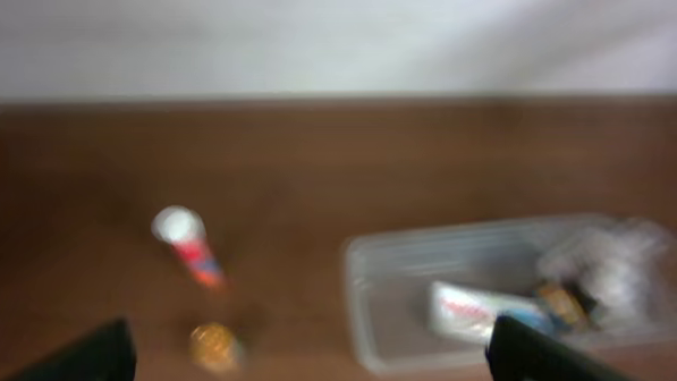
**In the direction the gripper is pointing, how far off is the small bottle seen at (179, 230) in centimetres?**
Approx. 23 centimeters.

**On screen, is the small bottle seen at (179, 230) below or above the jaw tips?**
Above.

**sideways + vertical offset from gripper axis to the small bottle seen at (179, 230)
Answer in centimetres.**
13 centimeters to the left, 10 centimeters down.

